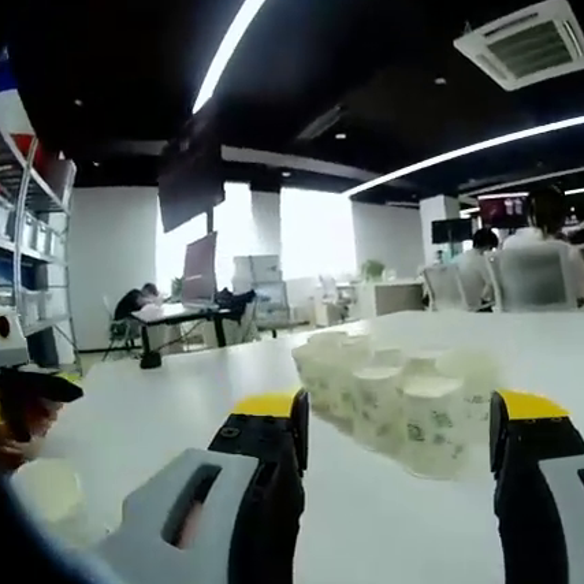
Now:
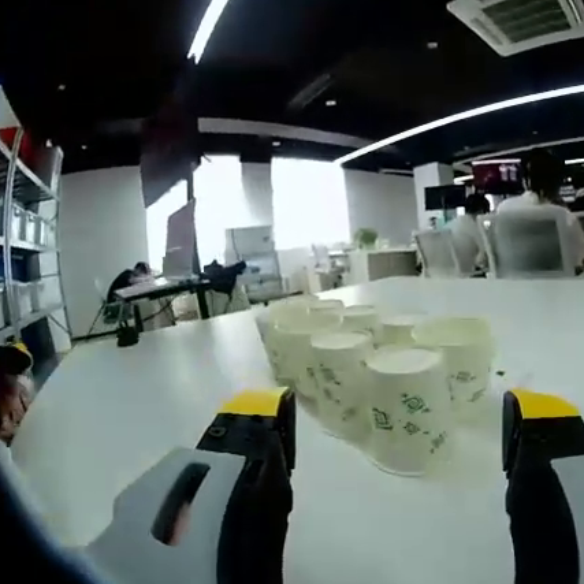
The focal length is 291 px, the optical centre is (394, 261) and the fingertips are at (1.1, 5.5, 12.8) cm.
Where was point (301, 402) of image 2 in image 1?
[336, 422]
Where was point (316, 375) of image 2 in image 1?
[355, 400]
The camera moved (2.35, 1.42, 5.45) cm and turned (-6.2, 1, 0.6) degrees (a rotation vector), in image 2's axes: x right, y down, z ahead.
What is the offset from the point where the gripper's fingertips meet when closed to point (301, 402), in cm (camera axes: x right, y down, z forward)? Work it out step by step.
Same point in image 1: (336, 422)
Lens distortion: too large to triangulate
Estimated depth ~ 27.0 cm
Right of the camera ~ -9.9 cm
Down from the camera ~ 15.0 cm
Offset = (right, down, depth) - fingertips = (-9.9, 15.0, 27.0) - (1.1, 5.5, 12.8) = (-11.0, 9.5, 14.2) cm
Between the fingers? no
